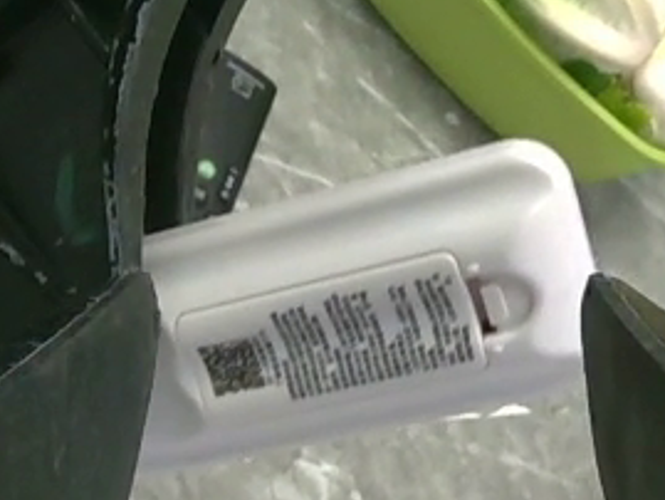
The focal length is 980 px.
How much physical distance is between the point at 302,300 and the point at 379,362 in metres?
0.018

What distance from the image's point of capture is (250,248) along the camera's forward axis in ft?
0.604

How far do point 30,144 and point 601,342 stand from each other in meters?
0.104

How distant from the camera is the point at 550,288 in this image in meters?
0.171

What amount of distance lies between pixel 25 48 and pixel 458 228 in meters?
0.081

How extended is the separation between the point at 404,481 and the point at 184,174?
0.914 ft

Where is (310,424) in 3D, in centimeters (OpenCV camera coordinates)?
(-0.4, 3.3, 18.7)

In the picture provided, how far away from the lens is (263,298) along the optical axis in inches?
7.12

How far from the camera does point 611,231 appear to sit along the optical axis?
2.063 ft

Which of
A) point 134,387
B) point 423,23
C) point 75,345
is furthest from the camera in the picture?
point 423,23

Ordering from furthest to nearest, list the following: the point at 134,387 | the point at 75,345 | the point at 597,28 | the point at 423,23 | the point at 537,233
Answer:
the point at 423,23
the point at 597,28
the point at 537,233
the point at 134,387
the point at 75,345

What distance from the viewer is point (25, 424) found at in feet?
0.340

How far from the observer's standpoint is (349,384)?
0.597 feet

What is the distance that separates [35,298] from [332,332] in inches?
2.13

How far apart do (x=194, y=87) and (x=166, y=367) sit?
57mm

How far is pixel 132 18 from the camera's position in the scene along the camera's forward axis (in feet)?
0.515

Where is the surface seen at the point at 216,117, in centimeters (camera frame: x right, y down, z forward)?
(-5.4, -6.2, 45.4)

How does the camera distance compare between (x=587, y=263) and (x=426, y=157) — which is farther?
(x=426, y=157)

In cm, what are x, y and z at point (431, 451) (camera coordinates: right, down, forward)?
(4.7, 9.5, 46.6)

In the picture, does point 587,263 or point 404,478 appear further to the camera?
point 404,478

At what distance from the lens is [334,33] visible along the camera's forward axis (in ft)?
1.801

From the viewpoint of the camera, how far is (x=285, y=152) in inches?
19.28

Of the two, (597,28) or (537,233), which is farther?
(597,28)
